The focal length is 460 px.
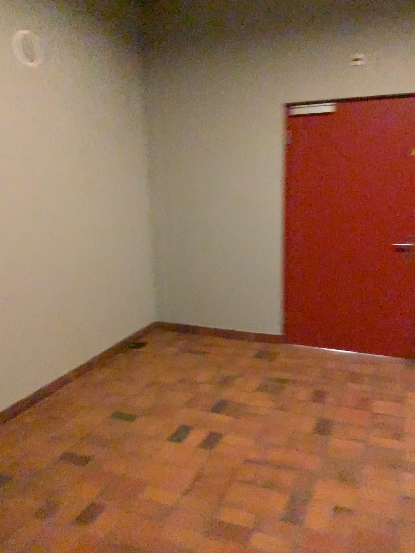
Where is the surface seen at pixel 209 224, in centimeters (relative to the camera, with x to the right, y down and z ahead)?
(3, -44, 447)

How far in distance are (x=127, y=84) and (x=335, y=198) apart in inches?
83.8

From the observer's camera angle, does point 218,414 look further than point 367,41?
No

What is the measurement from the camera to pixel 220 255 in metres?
4.48

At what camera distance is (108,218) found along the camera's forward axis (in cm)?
399

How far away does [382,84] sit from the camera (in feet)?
12.0

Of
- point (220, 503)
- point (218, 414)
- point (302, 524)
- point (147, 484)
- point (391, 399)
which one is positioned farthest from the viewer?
point (391, 399)

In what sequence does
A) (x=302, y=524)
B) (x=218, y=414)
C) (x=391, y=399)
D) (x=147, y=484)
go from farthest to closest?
(x=391, y=399) → (x=218, y=414) → (x=147, y=484) → (x=302, y=524)

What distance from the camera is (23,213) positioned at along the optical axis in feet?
10.2

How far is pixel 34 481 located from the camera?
2.46 m

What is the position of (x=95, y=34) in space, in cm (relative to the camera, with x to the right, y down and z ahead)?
(-87, -184, 359)

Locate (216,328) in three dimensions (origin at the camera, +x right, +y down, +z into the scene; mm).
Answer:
(97, 589, 4676)

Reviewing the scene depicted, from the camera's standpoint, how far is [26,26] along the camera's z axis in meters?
3.07

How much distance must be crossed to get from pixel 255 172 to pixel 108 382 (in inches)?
87.2

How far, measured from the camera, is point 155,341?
444cm

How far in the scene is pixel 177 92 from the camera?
169 inches

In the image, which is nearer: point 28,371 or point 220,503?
point 220,503

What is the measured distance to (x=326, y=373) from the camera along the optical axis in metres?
3.72

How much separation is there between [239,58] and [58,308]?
8.61 ft

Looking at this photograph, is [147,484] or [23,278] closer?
[147,484]

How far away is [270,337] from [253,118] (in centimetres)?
204

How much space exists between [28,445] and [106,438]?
46 centimetres

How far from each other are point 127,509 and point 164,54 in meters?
3.71
